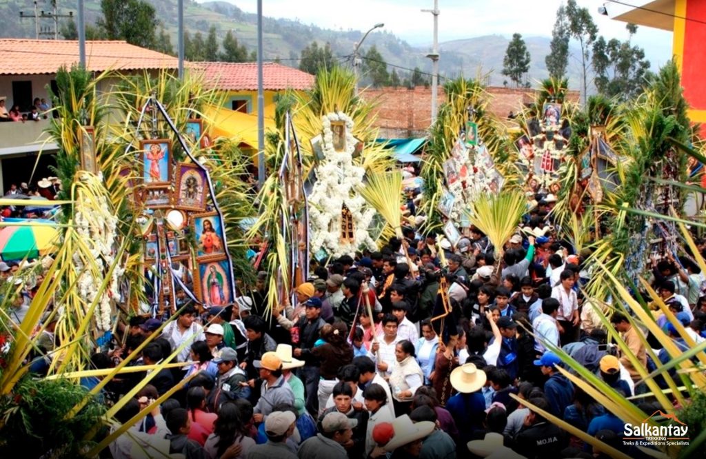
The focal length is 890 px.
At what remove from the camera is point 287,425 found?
4777 millimetres

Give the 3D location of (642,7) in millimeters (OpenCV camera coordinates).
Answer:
(6107, -4684, 18719)

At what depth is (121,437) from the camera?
4891mm

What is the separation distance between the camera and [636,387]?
6055mm

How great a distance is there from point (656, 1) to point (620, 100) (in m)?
5.12

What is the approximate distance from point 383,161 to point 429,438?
720 centimetres

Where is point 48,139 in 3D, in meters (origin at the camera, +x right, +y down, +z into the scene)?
(-2.61, -0.77, 7.61)

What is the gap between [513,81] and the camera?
45750 mm

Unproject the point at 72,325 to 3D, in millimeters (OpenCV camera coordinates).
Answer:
(-2268, 776, 7172)

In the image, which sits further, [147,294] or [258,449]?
[147,294]

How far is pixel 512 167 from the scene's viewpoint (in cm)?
1466

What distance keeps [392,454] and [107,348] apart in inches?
141

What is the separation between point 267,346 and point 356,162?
467cm

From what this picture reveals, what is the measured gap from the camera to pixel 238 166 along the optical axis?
382 inches

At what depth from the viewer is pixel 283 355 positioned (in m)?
6.18

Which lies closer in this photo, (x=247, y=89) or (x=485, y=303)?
(x=485, y=303)

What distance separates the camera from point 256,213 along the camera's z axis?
9906 millimetres

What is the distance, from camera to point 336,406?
5562 millimetres

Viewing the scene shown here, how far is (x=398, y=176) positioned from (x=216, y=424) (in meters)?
6.58

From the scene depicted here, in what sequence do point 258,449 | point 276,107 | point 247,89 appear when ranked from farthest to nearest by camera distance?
point 247,89 > point 276,107 > point 258,449

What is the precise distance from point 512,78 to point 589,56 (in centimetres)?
424

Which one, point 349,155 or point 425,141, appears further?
point 425,141

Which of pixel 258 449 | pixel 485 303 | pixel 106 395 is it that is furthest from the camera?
pixel 485 303
